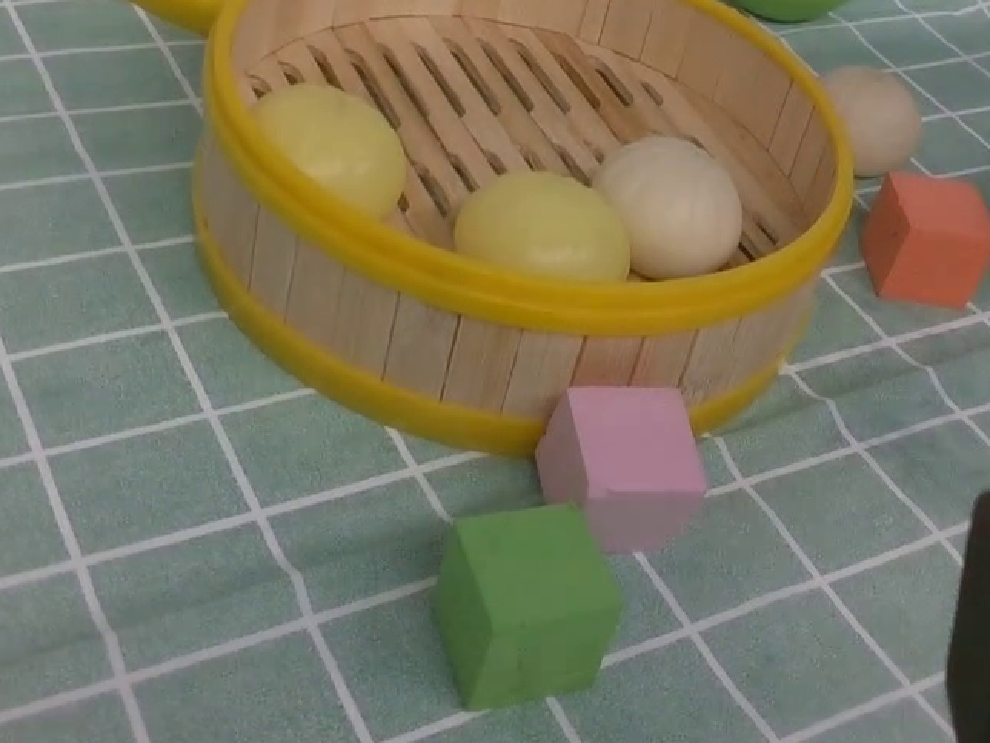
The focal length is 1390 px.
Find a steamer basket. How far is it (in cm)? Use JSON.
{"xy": [534, 53], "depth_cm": 55.0}
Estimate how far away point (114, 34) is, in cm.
54.5
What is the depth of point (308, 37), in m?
0.516
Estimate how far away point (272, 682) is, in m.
0.338
